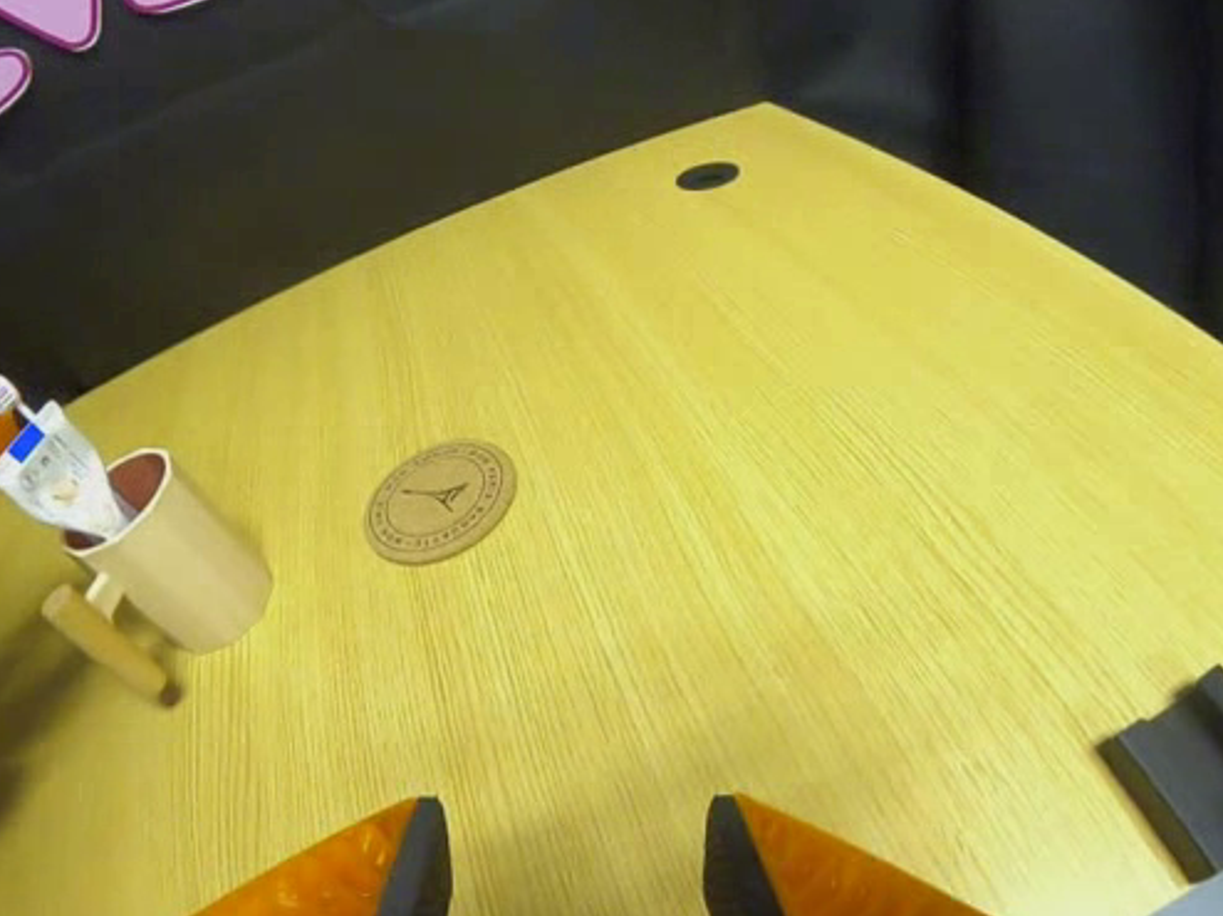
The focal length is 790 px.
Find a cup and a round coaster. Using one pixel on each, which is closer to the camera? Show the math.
Cup: pixel (174, 565), depth ≈ 36.2 cm
Round coaster: pixel (439, 503), depth ≈ 42.6 cm
Compare the depths: 36.2 < 42.6
Closer: cup
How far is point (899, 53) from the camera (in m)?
0.65
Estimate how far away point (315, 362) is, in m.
0.59
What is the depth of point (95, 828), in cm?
32.5
